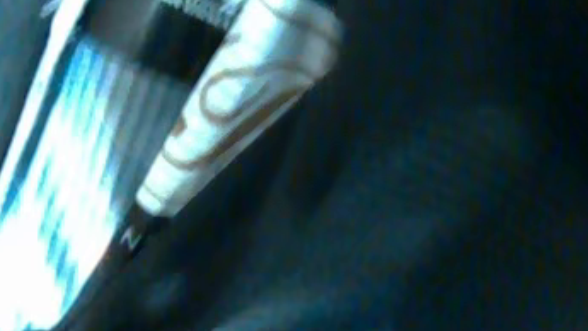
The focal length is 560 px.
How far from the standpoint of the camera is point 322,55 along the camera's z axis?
80 mm

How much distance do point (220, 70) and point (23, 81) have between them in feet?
0.100

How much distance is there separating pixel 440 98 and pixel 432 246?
24 mm

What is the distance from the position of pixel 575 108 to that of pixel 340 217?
39mm

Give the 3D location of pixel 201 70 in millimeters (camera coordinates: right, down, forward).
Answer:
(-13, -14, 80)

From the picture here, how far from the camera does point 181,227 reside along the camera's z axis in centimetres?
8.8

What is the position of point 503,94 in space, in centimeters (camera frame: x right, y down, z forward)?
(3.1, -1.0, 8.6)

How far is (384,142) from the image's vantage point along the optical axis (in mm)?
87

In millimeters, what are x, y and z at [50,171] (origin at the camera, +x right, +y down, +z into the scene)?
(-39, 1, 86)

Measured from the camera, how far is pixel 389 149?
0.286ft

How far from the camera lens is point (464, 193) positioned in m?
0.090

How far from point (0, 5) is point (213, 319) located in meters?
0.060

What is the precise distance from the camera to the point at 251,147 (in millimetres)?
84

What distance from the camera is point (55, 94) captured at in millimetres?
83

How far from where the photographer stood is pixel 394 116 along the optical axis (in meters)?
0.085

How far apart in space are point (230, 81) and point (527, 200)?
0.051 meters

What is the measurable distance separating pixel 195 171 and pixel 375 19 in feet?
0.112

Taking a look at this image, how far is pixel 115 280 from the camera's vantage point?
3.53 inches
